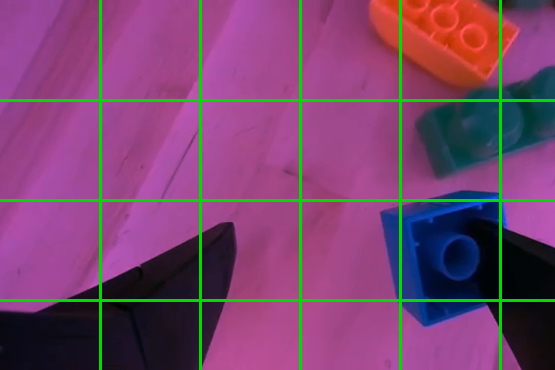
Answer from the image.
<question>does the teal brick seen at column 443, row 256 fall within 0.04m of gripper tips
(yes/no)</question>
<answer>Yes</answer>
